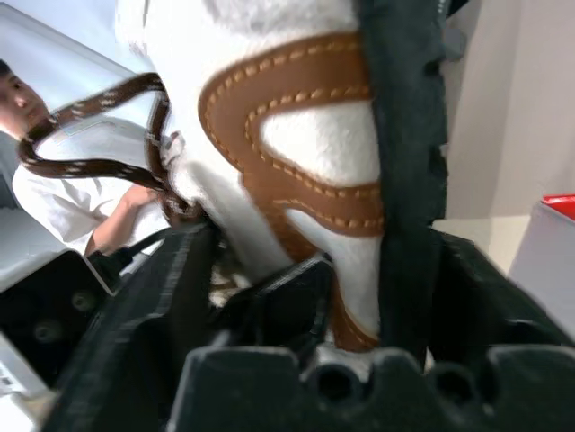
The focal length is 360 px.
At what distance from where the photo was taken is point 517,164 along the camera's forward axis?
309mm

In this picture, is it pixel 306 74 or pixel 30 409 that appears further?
pixel 30 409

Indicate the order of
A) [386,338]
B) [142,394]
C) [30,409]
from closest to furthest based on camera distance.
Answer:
[142,394] → [386,338] → [30,409]

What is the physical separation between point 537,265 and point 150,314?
7.74 inches

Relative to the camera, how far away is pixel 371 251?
74 millimetres

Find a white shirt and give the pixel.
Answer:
(82, 189)

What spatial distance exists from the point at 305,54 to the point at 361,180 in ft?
0.083

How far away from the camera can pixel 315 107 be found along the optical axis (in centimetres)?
6.6

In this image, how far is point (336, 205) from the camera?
0.232 ft

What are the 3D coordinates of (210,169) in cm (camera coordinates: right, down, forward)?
(-1.9, -1.1, 9.0)

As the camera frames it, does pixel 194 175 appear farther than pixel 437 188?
Yes

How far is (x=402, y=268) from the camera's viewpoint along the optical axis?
0.073m

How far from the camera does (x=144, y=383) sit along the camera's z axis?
0.200 ft

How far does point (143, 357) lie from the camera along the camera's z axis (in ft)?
0.201

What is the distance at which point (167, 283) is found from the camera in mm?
66

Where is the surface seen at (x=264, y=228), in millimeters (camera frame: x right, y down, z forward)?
(-5, 3, 92)

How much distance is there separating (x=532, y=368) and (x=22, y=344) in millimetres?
142
